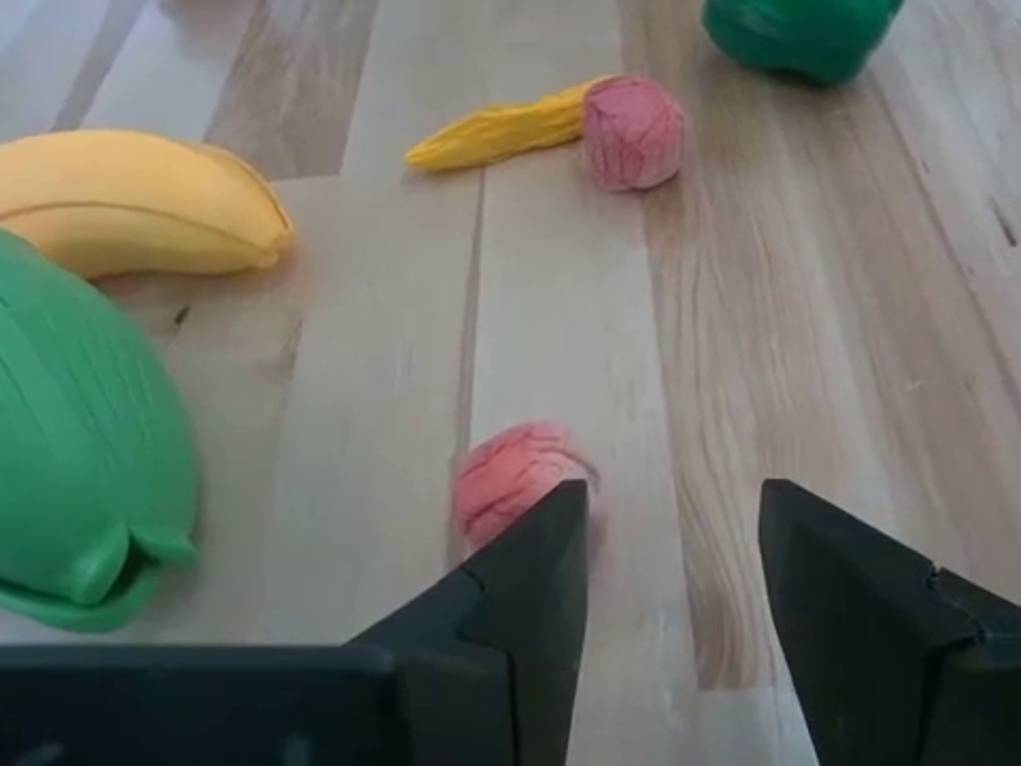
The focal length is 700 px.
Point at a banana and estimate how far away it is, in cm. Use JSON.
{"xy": [128, 201], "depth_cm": 16.1}
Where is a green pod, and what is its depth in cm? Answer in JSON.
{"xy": [62, 460], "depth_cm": 11.6}
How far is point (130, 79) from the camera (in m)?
0.233
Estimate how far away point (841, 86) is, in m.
0.214
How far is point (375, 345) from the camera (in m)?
0.168
